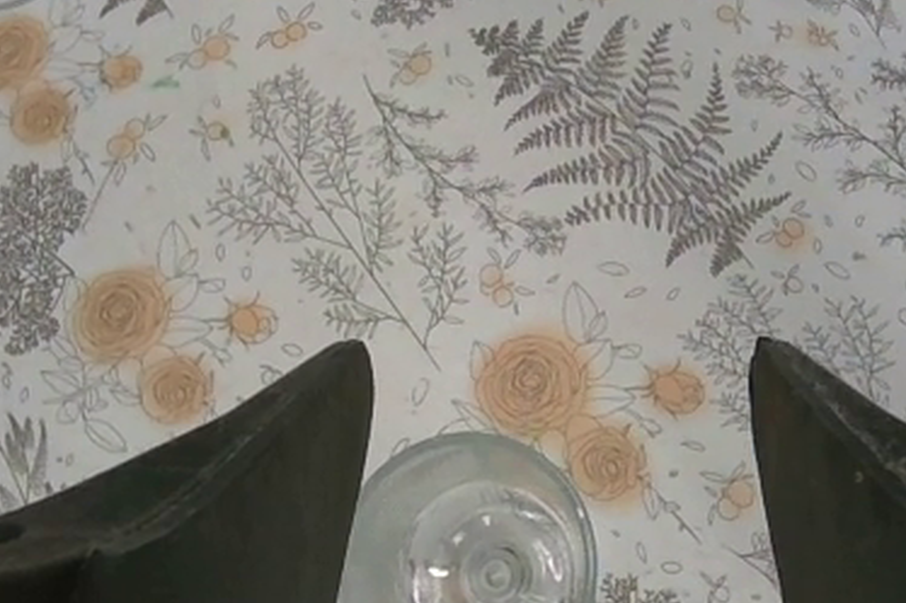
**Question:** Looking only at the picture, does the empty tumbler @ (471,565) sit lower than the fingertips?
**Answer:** Yes.

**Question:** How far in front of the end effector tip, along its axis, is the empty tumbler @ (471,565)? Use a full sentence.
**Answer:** Depth-wise, along the approach, the empty tumbler @ (471,565) lies in front of the fingers by 2.7 centimeters.

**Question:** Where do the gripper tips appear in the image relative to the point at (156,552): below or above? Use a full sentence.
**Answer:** In the image, the gripper tips are above the point at (156,552).

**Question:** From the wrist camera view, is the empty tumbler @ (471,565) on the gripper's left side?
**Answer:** Yes

